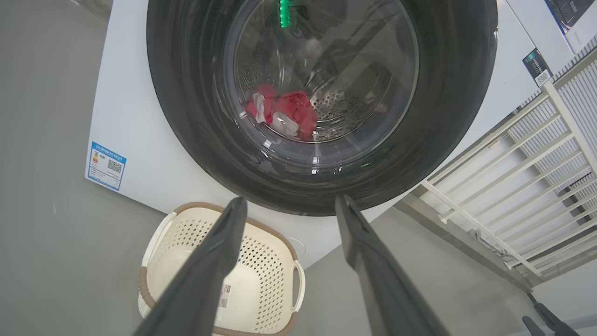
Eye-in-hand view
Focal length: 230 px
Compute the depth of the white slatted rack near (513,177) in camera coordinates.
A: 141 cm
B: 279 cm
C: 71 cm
A: 141 cm
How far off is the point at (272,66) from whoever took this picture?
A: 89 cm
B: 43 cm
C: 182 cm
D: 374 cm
B: 43 cm
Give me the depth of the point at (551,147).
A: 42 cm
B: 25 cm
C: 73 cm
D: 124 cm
D: 124 cm
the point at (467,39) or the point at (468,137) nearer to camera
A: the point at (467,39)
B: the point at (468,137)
A: the point at (467,39)
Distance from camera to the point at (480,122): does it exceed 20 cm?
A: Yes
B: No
A: Yes
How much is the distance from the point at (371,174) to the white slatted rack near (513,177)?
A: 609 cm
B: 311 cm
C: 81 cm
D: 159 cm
D: 159 cm
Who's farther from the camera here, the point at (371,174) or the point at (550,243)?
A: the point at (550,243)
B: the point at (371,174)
A: the point at (550,243)
